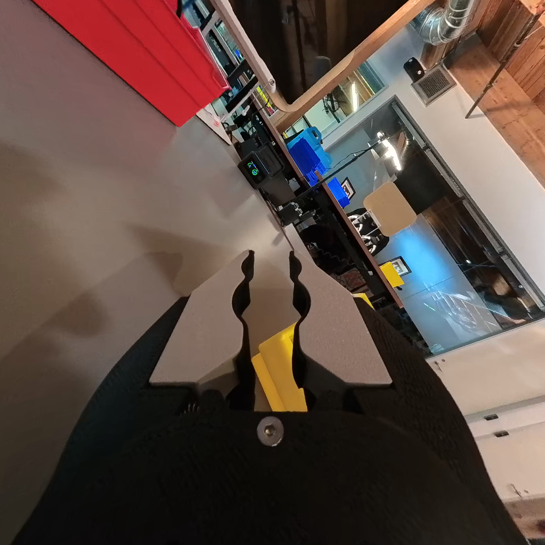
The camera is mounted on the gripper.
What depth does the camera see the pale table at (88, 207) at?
approx. 161 mm
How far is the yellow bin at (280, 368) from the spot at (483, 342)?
approx. 4351 mm
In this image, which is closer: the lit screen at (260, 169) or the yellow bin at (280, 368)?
the yellow bin
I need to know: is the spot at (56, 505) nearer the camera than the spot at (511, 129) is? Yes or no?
yes
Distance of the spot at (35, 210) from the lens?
approx. 132 mm
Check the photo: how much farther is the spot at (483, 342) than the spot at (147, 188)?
approx. 3003 mm
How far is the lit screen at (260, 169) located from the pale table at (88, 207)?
approx. 454 mm
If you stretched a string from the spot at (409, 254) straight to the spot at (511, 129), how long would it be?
approx. 1915 mm
